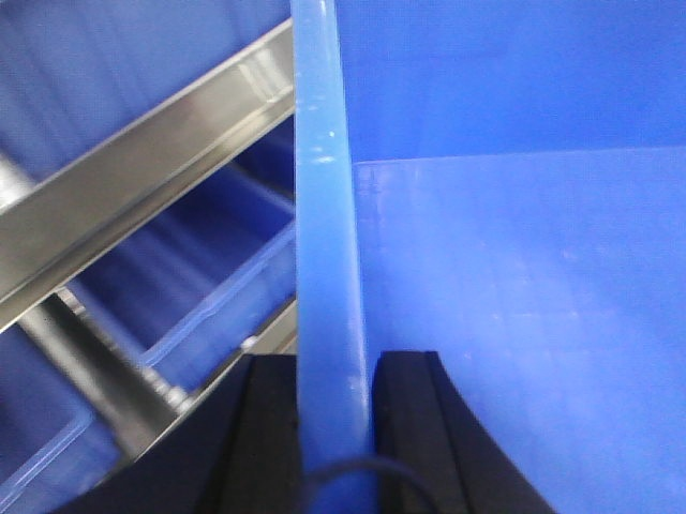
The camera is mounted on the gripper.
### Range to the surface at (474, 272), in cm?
29.7 centimeters

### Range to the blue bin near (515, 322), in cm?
28.3 centimeters

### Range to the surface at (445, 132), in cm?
30.6 centimeters

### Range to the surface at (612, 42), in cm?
28.7 centimeters

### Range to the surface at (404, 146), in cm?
32.3 centimeters

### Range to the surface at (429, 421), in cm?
8.6 centimeters

